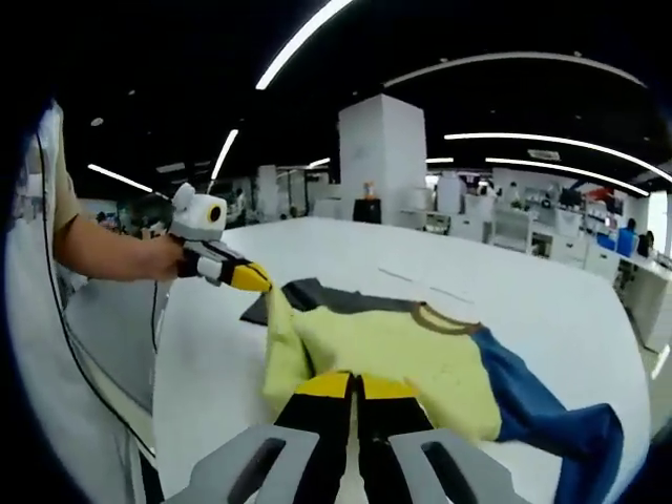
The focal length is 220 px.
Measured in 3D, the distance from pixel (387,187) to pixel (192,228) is 10 ft.
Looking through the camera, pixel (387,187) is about 10 ft away.
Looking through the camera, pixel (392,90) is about 9 ft away.
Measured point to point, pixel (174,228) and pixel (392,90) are 12 ft apart.
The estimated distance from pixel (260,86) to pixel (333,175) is 7 ft.
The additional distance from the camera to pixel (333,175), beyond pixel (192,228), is 12 ft.
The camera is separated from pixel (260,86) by 7 ft.
